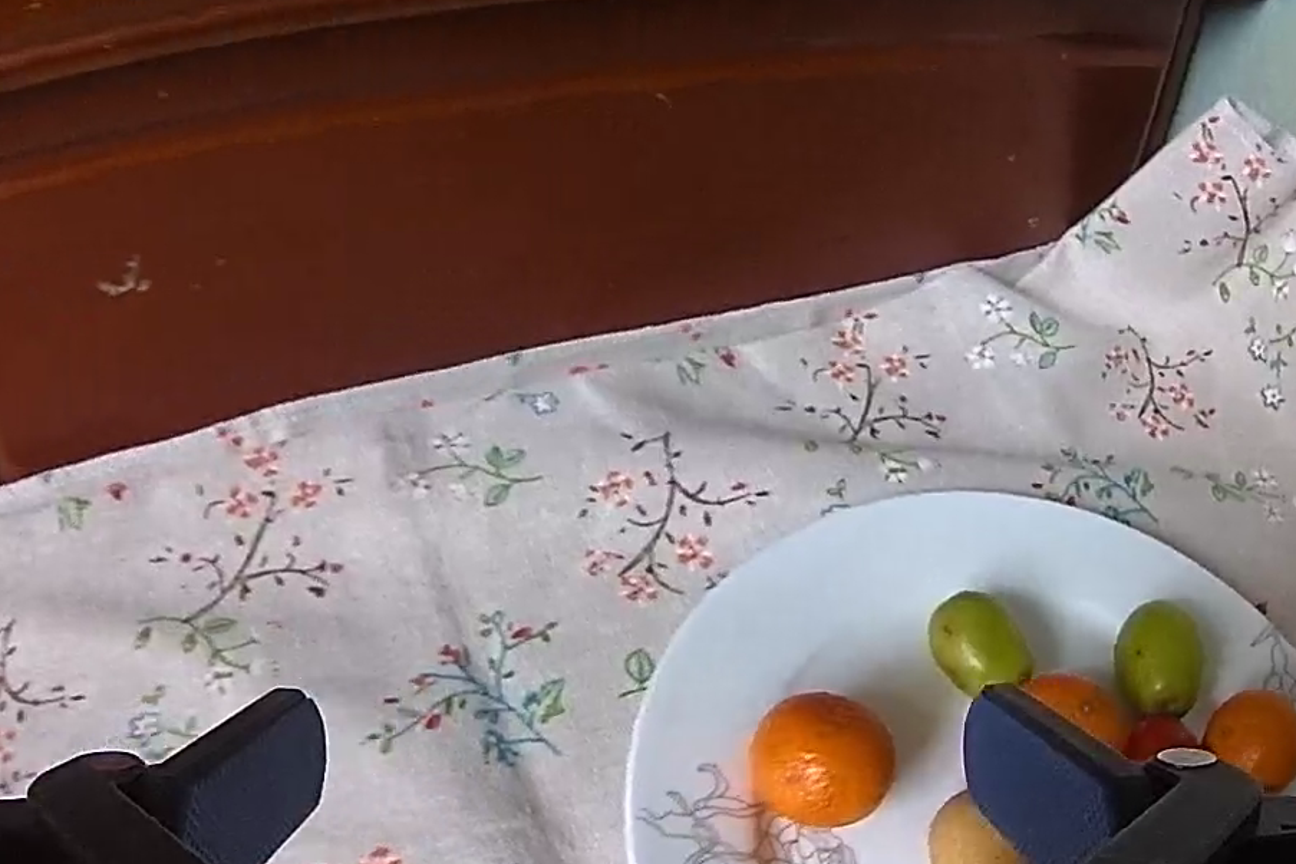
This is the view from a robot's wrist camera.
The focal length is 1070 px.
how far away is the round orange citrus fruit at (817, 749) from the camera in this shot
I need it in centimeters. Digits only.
23.4
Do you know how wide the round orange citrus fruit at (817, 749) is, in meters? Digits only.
0.034
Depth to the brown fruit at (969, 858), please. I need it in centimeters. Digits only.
21.9
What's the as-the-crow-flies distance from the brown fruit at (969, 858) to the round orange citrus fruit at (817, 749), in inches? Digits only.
1.7
